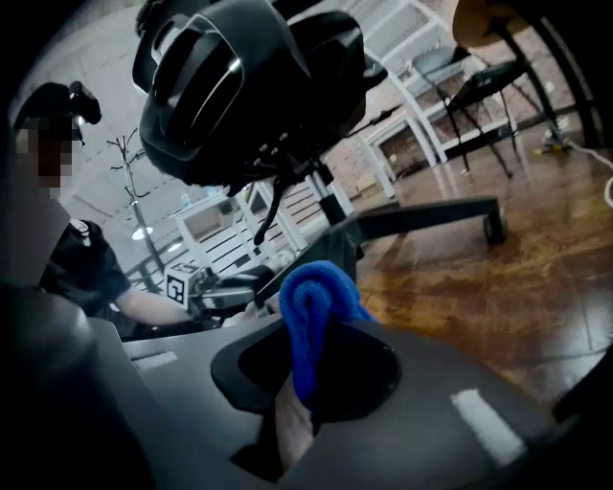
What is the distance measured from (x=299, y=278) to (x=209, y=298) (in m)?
0.25

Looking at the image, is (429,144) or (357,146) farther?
(357,146)

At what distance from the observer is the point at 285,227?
120.5 centimetres

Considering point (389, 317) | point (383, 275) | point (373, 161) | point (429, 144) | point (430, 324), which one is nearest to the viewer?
point (430, 324)

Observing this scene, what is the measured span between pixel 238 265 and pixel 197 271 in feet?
7.04

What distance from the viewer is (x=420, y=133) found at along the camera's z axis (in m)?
1.28

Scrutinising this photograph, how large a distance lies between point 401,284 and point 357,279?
133mm

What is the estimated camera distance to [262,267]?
0.66 m

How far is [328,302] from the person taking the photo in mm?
85

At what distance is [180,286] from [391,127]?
2.44 m

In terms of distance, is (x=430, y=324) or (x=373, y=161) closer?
(x=430, y=324)

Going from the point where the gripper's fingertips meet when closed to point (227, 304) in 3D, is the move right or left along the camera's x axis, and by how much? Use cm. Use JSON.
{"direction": "left", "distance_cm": 14.6}

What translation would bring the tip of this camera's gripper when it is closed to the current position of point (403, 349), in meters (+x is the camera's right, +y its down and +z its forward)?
(0.047, -0.007, -0.061)

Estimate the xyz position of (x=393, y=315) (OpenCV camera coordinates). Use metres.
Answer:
(0.153, 0.134, 0.223)

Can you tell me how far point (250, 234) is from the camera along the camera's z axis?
7.643ft

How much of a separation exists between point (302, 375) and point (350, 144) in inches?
128.48

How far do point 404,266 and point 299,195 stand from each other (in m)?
2.79

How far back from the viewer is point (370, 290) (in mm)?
323

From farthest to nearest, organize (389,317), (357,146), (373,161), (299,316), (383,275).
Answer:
1. (357,146)
2. (373,161)
3. (383,275)
4. (389,317)
5. (299,316)

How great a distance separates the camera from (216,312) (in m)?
0.25

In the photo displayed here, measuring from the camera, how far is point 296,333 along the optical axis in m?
0.08

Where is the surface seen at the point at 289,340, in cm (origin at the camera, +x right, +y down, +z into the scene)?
(-1.3, 6.7, 8.6)

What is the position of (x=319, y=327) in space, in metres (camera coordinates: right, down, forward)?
(0.007, 0.055, 0.083)

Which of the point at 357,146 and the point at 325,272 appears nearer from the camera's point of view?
the point at 325,272

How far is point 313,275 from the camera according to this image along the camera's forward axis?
8.8cm

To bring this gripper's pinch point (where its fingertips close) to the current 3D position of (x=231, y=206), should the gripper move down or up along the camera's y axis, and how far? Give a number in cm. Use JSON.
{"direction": "up", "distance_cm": 37.5}

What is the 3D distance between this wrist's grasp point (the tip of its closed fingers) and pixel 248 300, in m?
0.19
